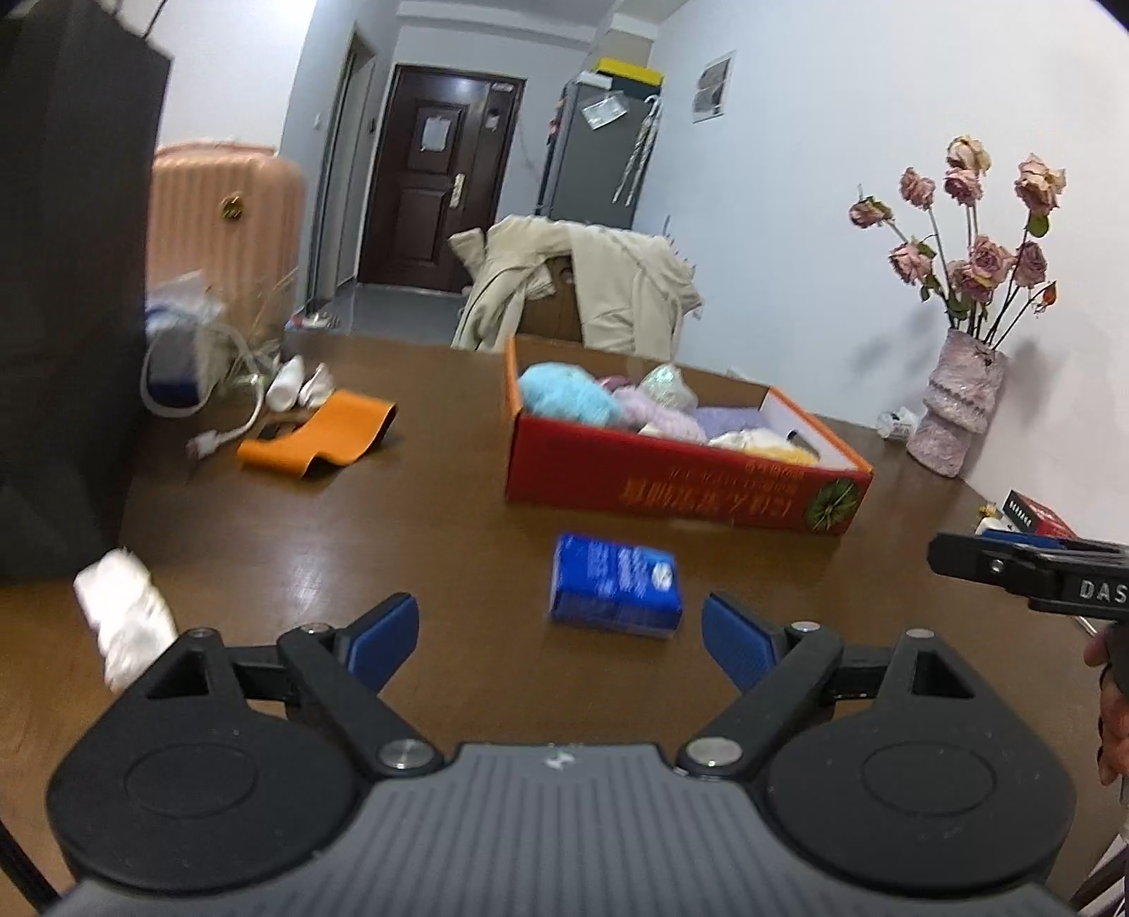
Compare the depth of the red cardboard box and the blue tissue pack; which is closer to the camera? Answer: The blue tissue pack is closest.
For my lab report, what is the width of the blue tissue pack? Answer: Somewhere near 2.9 in.
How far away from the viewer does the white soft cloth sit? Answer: The depth is 6.6 in.
